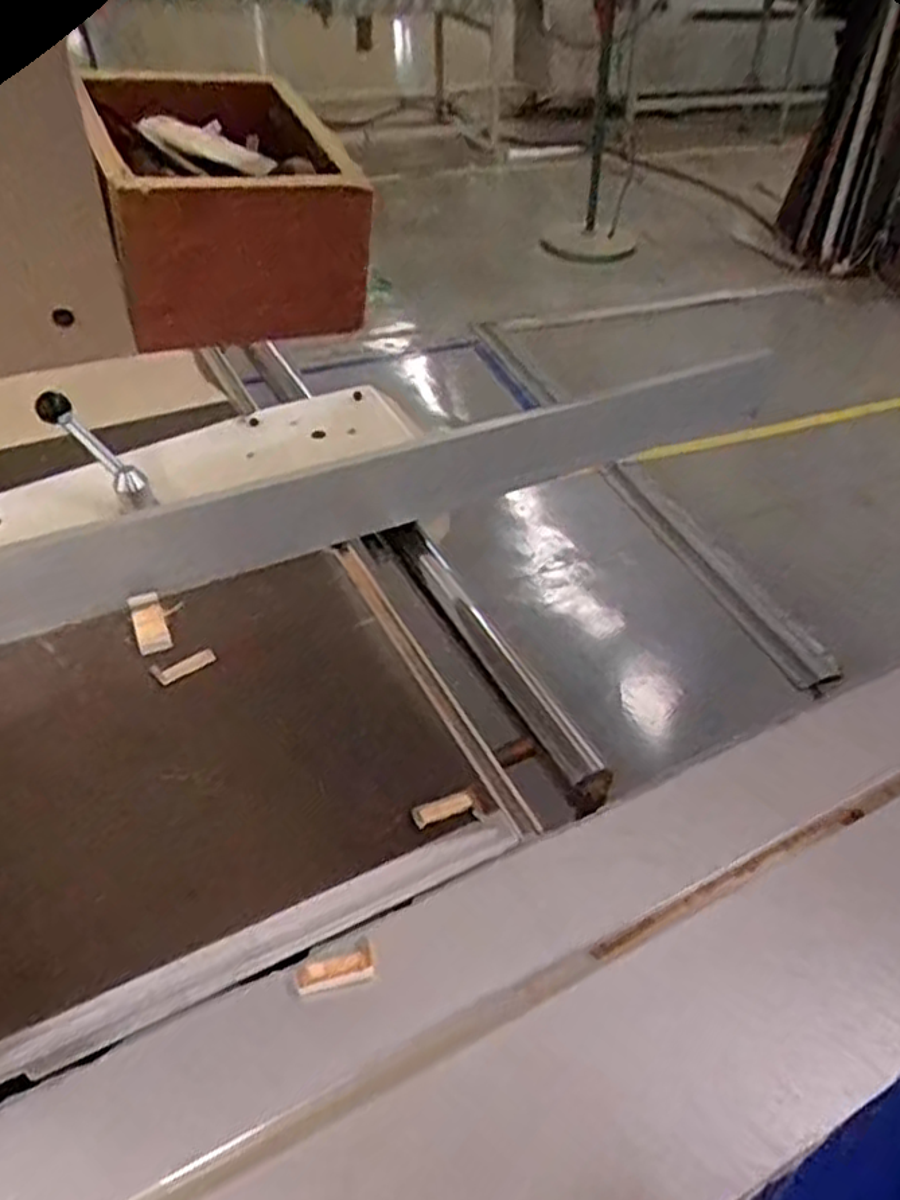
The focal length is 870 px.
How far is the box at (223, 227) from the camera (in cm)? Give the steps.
Endpoints: (106, 212), (373, 212)
True size ≈ 12.2 cm
Size in the image = 373 − 106 = 267 px
Depth = focal length × true size ÷ size in the image = 870 × 12.2 ÷ 267 = 39.8 cm
